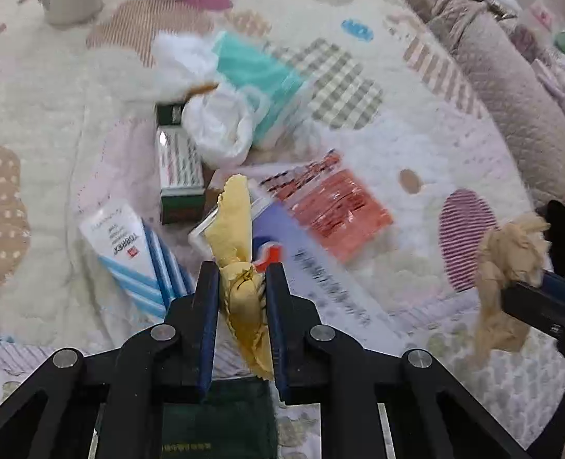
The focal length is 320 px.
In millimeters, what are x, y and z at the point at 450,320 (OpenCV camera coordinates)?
(120, 67, 200)

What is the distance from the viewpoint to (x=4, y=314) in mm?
123

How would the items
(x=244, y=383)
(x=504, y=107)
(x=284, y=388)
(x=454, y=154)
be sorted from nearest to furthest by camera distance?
(x=284, y=388), (x=244, y=383), (x=454, y=154), (x=504, y=107)

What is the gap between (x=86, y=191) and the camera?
164 millimetres

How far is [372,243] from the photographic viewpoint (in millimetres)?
205

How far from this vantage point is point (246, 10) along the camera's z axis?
10.74 inches

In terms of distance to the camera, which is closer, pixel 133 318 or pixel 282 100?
pixel 133 318

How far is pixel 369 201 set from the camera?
0.647 feet

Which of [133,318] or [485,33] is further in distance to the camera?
[485,33]

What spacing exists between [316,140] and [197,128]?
100 millimetres

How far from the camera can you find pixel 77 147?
0.172 meters

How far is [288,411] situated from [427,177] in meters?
0.202

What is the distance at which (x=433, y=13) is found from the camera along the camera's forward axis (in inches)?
35.67

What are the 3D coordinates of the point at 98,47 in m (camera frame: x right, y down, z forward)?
(-0.153, -0.154, 0.207)

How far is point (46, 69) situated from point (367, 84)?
0.286 metres

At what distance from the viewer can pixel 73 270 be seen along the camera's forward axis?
5.77 inches

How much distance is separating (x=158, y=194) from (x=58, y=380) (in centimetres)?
13.6

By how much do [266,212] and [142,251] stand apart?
62mm

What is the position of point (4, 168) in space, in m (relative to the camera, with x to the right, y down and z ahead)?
(-0.182, -0.036, 0.150)

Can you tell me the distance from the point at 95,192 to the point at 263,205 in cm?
10.1

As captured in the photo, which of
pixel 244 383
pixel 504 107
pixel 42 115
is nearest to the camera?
pixel 244 383

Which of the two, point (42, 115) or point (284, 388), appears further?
point (42, 115)

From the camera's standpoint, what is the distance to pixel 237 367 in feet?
0.506
